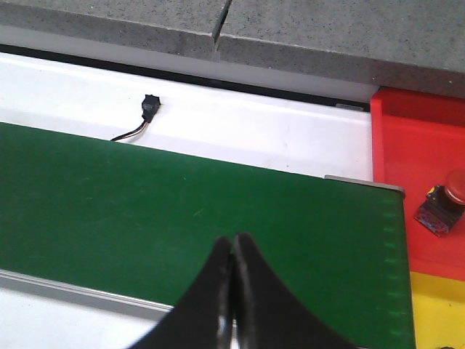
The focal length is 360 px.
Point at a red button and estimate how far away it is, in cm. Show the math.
Position in the image: (455, 177)
Endpoints: (455, 169), (455, 201)
Apparent size = 201 - 169 = 32 px
Physical size ≈ 3.2 cm
Distance = focal length × physical size / apparent size = 360 × 3.2 / 32 = 36.0 cm
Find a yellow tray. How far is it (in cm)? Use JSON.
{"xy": [438, 296], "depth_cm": 35.9}
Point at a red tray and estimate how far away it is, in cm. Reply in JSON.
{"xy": [418, 127], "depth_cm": 49.2}
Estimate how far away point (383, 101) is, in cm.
48.6
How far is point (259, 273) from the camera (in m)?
0.087
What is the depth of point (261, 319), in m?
0.068
